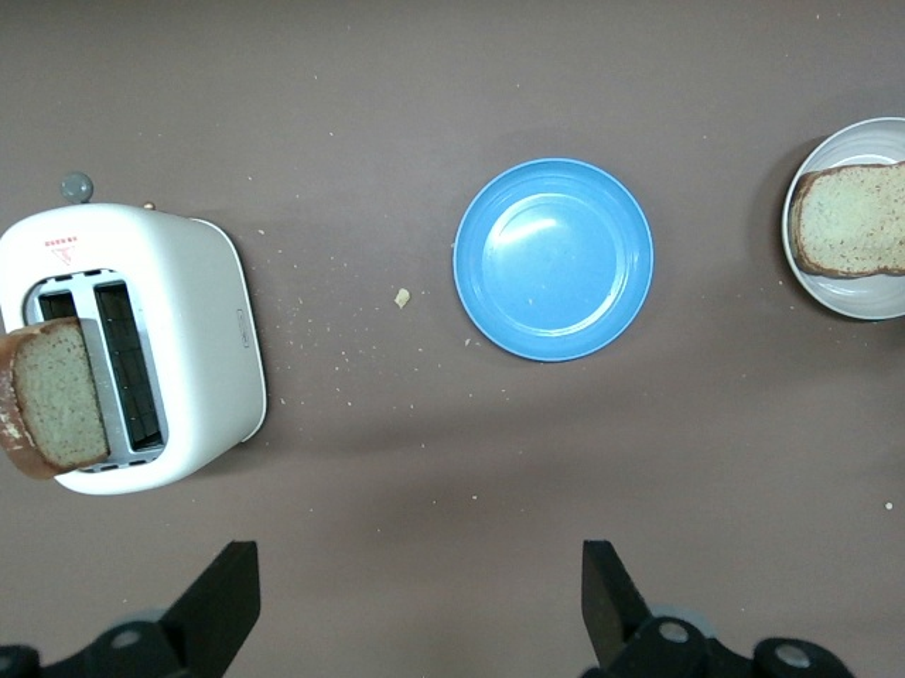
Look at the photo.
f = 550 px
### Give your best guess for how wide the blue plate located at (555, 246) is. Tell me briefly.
It measures about 0.198 metres.

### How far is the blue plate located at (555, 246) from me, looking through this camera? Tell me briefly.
The blue plate located at (555, 246) sits about 0.554 metres away.

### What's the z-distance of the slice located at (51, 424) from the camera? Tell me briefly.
Approximately 0.364 metres.

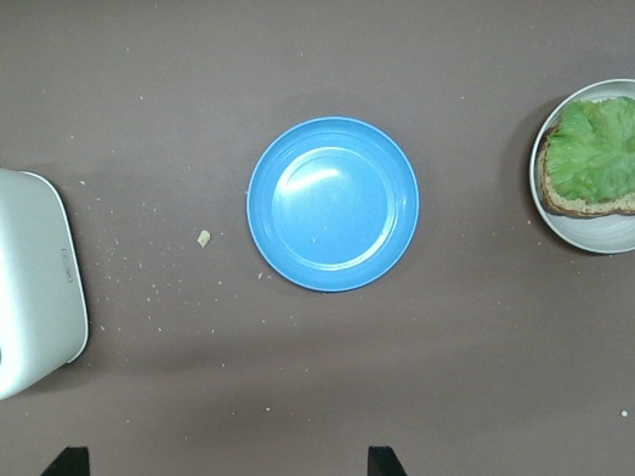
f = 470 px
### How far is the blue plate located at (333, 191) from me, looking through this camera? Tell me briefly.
The blue plate located at (333, 191) sits about 0.553 metres away.

